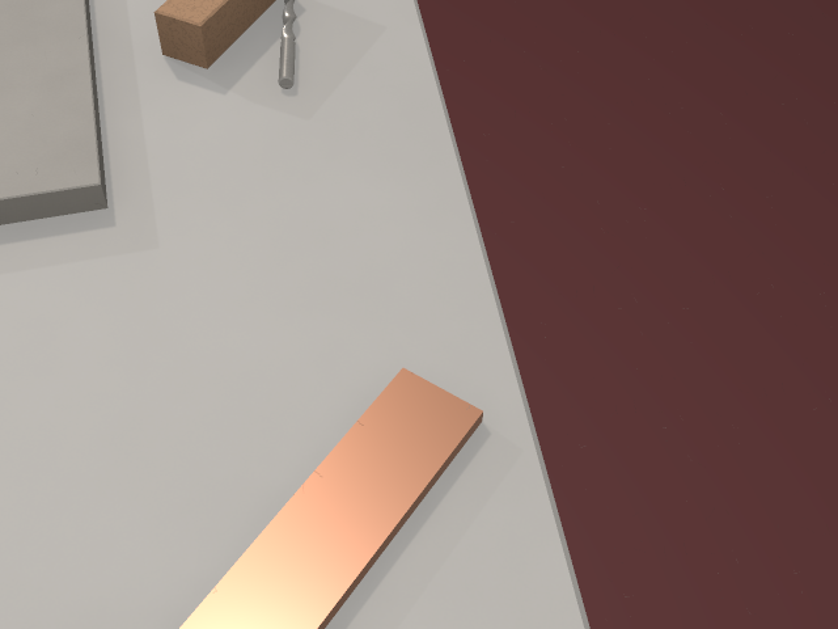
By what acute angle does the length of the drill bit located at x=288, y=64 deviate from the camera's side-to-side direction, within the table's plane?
Approximately 87 degrees
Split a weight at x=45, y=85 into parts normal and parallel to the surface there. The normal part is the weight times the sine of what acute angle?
Approximately 90 degrees
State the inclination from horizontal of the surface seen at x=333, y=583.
Approximately 0 degrees
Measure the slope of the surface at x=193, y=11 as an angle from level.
Approximately 0 degrees
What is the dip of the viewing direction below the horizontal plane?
Approximately 50 degrees
